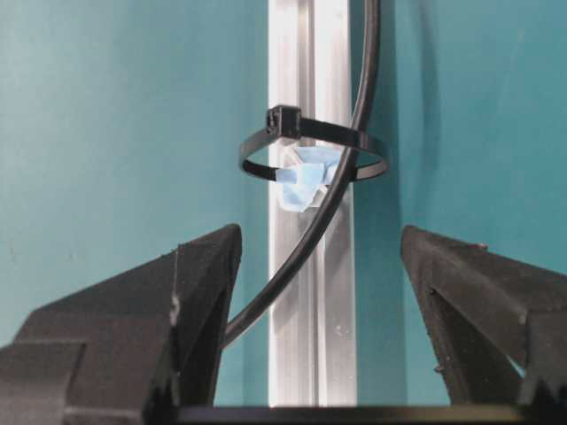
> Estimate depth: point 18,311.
Approximately 0.232 m
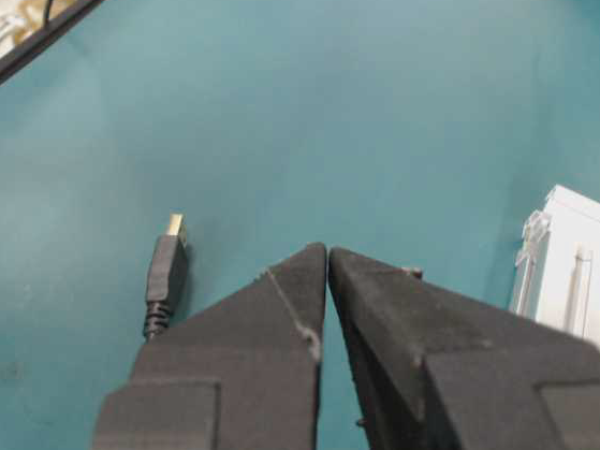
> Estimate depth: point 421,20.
Approximately 0.320 m
